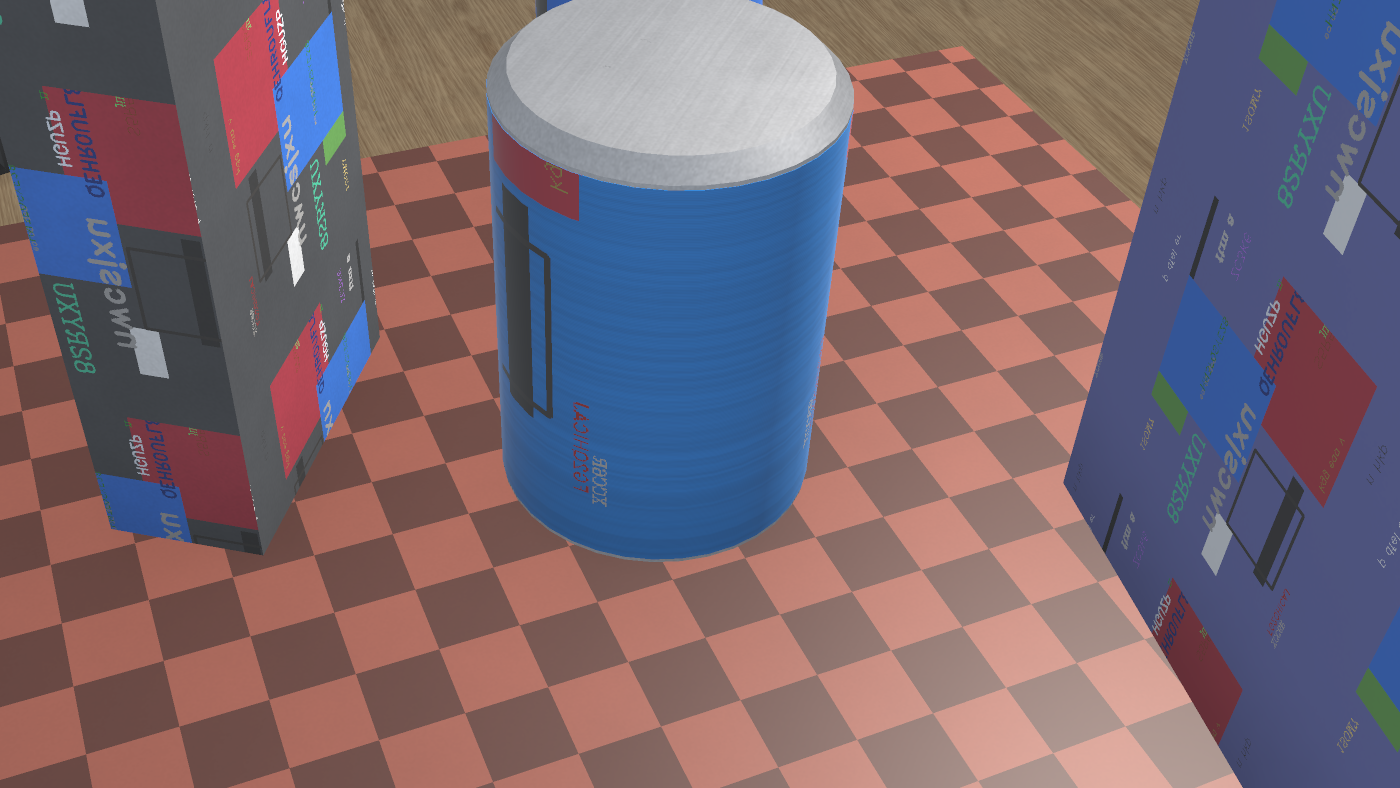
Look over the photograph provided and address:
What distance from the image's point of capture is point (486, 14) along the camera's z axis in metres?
2.29

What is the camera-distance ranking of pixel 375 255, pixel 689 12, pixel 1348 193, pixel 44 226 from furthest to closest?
pixel 375 255 → pixel 689 12 → pixel 44 226 → pixel 1348 193

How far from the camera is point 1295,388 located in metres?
0.29

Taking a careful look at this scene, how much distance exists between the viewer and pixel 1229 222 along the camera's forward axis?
0.993 feet

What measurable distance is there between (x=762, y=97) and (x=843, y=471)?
0.11 metres

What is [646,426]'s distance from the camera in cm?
33.1

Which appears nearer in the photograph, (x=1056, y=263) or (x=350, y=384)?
(x=350, y=384)

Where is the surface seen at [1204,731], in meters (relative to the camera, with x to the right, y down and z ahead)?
(0.107, 0.072, 0.335)

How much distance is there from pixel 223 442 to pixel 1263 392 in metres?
0.21

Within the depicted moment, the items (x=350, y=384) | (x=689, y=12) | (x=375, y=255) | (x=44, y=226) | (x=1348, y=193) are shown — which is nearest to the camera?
(x=1348, y=193)

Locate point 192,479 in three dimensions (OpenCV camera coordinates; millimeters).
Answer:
(-111, 19, 345)

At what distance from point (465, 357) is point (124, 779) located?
143mm

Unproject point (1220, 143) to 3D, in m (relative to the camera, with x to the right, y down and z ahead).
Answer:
(0.100, -0.048, 0.302)

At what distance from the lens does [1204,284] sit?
0.31 meters

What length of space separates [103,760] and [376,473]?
9.4 cm

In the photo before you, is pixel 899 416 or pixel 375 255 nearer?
pixel 899 416

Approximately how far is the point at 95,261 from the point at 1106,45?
2.18 m

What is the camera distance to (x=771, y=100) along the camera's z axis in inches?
12.11

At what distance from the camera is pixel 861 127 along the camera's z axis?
510 mm

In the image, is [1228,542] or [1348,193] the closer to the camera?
[1348,193]

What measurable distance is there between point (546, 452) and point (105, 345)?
94 millimetres

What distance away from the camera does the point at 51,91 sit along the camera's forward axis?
284mm

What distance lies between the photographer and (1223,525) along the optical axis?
1.045 feet
